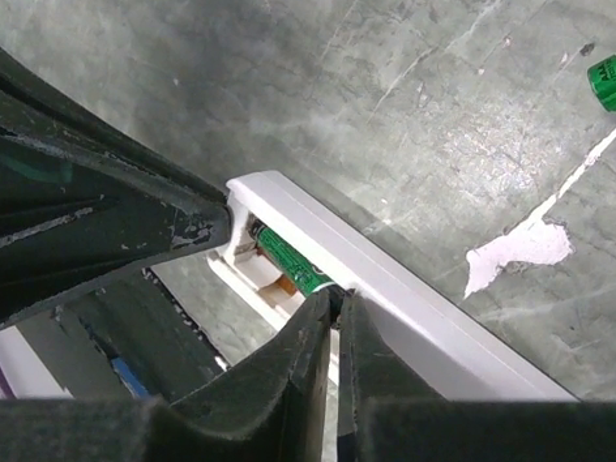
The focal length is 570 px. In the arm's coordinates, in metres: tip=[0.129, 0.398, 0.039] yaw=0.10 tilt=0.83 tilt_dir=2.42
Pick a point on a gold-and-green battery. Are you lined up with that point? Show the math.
Gold-and-green battery: at (307, 276)
Spot straight below the gripper: (390, 275)
Offset right in the image ≈ -0.017 m
Offset up in the image ≈ 0.002 m
Image right, in the arm's axes = (cos(yaw), sin(yaw)) = (cos(0.10), sin(0.10)) = (0.995, 0.100)
Image up, in the arm's axes = (-sin(yaw), cos(yaw)) = (-0.100, 0.995)
Move = offset right * image right + offset up * image up = -0.017 * (0.995, 0.100) + 0.002 * (-0.100, 0.995) = (-0.017, 0.000) m
Target = tip + move = (0.129, 0.398) + (-0.017, 0.000) = (0.112, 0.398) m
Length of the move = sqrt((-0.017)^2 + 0.000^2) = 0.017 m
Lined up (within 0.02 m)? 0.017 < 0.02, so yes
